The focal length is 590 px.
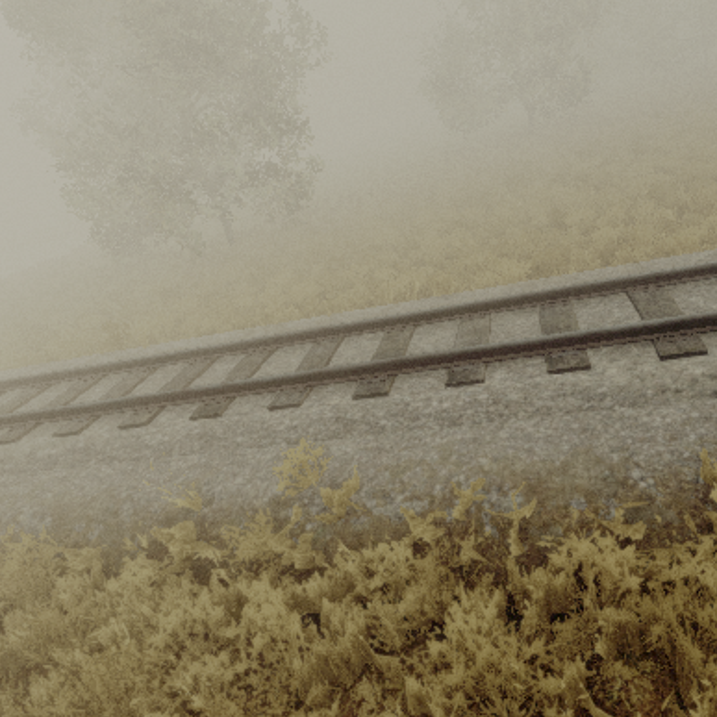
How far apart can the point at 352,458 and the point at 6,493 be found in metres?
4.45

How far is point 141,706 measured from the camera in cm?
404

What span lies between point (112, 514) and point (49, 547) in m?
0.65

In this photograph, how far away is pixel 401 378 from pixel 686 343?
303cm

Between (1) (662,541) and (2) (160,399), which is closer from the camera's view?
(1) (662,541)

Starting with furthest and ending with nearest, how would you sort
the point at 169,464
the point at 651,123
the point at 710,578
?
the point at 651,123, the point at 169,464, the point at 710,578

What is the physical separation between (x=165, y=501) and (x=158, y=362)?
156 inches

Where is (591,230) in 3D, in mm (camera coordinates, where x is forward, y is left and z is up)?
(12219, -4891, 2666)

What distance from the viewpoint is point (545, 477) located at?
4.96 metres

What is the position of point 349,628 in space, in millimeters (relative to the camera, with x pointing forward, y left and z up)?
(4186, 59, -1908)

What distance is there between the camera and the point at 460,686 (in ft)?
12.5

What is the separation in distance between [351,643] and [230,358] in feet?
19.4

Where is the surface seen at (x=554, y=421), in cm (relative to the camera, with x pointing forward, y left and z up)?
(556, -187, -60)

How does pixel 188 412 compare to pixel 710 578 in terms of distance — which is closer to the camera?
pixel 710 578

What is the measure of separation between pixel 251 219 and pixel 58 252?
82.8 ft

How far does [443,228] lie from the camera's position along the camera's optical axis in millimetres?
15148

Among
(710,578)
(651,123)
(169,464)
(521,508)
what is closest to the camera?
(710,578)

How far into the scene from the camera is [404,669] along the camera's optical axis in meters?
4.20

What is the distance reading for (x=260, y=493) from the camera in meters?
5.87

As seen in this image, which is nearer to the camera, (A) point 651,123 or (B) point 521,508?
(B) point 521,508

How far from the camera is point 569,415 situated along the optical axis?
559 cm
